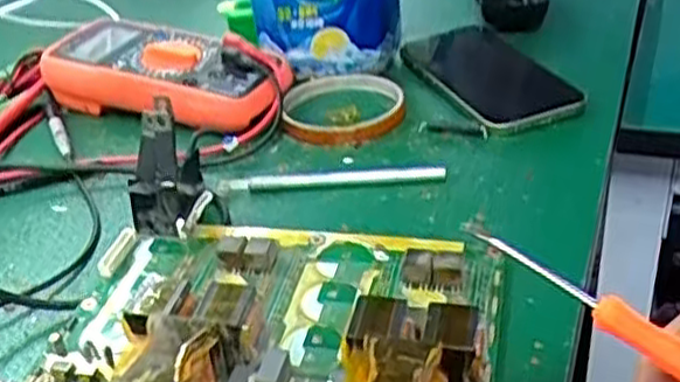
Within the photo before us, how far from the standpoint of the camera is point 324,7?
0.57 m

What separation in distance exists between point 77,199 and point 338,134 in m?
0.16

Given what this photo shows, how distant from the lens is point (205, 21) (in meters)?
0.72

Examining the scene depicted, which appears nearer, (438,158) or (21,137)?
(438,158)

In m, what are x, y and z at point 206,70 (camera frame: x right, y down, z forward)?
(-0.091, -0.082, 0.562)

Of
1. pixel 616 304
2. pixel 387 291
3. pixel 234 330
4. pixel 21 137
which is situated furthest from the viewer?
pixel 21 137

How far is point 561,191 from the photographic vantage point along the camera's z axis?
17.26 inches

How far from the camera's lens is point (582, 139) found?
0.50 meters

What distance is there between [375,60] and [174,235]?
216mm

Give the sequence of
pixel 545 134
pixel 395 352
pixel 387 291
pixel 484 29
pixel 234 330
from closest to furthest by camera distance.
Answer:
pixel 395 352
pixel 234 330
pixel 387 291
pixel 545 134
pixel 484 29

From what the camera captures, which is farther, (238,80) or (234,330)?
(238,80)

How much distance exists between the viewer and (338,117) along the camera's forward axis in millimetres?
553

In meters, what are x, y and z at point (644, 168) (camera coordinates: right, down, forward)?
(0.203, -0.015, 0.558)

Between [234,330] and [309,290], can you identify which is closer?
[234,330]

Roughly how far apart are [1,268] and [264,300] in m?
0.16

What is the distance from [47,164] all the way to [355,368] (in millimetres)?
305

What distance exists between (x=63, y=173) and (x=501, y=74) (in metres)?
0.34

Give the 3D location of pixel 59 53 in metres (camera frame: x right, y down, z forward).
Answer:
(-0.200, -0.098, 0.584)

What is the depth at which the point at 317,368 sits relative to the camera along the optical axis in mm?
345

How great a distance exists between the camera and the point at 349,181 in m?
0.47

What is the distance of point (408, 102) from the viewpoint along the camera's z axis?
0.56 meters

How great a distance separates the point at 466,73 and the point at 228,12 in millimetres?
208

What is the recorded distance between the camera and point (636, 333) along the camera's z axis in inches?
10.02
